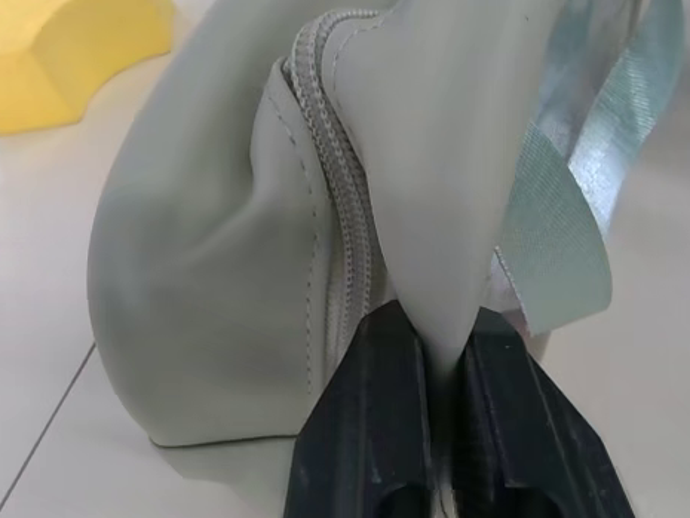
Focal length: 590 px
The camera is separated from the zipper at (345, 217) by 94 millimeters.
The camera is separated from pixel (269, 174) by 97 millimeters.
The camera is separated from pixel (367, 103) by 83 millimeters.
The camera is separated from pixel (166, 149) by 105 millimeters.
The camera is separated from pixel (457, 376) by 75 millimeters.
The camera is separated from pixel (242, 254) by 103 millimeters.
